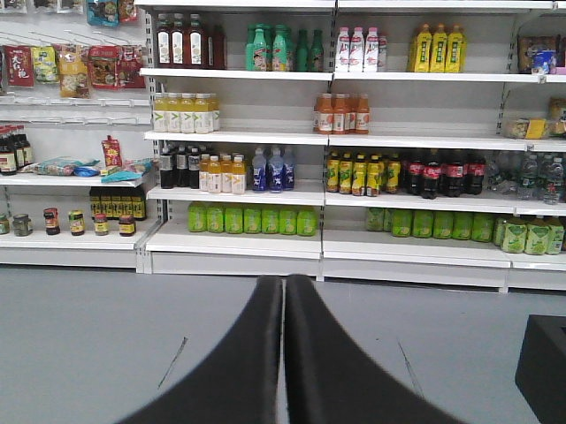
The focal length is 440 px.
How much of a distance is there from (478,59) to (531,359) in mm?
1972

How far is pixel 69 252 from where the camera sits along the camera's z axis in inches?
86.12

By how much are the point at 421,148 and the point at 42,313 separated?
1.877m

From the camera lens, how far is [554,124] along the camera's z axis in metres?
2.113

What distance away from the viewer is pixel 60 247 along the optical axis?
2.168 m

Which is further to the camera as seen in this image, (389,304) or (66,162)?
(66,162)

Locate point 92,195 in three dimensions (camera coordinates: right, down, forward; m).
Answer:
(-1.024, -0.017, 2.401)

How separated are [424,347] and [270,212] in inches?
38.42

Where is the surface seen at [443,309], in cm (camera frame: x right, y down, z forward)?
(71.8, 48.9, 193.5)

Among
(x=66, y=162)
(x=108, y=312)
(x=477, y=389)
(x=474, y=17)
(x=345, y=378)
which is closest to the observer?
(x=345, y=378)

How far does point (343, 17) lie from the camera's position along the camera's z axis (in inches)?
82.44

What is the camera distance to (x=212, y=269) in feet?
7.138

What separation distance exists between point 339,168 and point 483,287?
35.58 inches

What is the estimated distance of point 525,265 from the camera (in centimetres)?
204.0

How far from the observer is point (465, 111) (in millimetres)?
2220

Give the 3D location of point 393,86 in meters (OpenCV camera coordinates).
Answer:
(0.564, -0.565, 2.194)

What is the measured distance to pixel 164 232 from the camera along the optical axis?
7.575 ft

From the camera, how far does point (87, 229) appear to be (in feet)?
7.739

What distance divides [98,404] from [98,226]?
3.585 ft

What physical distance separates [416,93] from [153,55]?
133.7 cm

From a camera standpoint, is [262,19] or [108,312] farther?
[262,19]

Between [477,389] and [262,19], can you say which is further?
[262,19]

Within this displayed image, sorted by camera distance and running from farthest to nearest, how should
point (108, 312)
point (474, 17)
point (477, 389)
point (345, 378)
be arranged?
1. point (474, 17)
2. point (108, 312)
3. point (477, 389)
4. point (345, 378)
